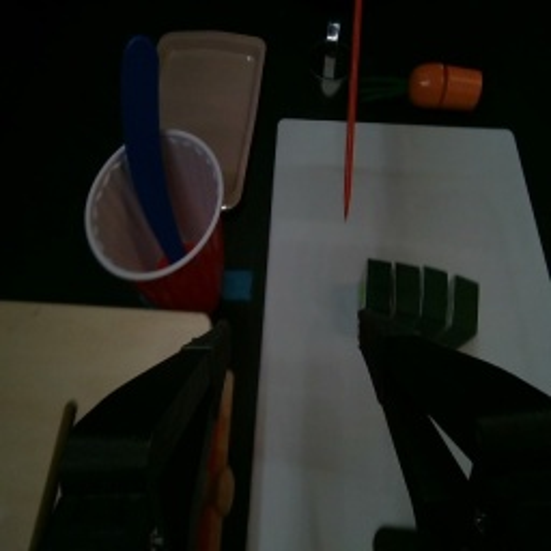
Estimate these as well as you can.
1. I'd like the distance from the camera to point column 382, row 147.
Its depth is about 354 millimeters.
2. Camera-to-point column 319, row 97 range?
376 millimeters from the camera.
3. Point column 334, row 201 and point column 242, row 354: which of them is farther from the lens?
Point column 334, row 201 sits farther back.
